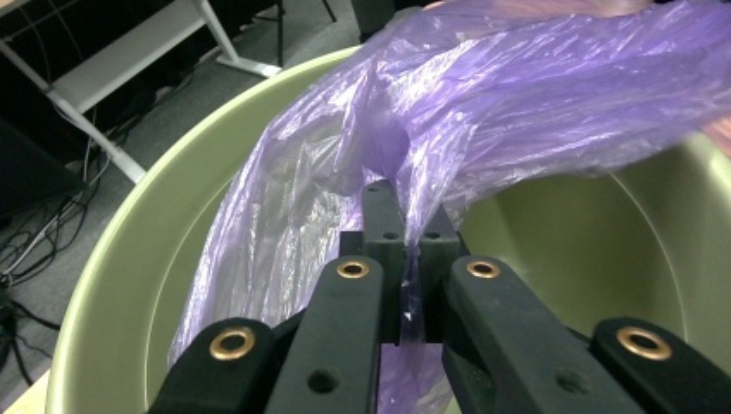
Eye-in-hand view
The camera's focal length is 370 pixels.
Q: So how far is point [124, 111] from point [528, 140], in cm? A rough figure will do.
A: 219
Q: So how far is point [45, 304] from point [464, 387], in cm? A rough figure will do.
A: 171
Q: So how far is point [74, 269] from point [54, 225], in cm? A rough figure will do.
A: 33
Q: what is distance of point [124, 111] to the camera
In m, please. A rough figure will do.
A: 1.85
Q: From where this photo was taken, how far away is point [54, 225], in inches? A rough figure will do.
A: 61
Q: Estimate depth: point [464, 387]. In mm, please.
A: 69
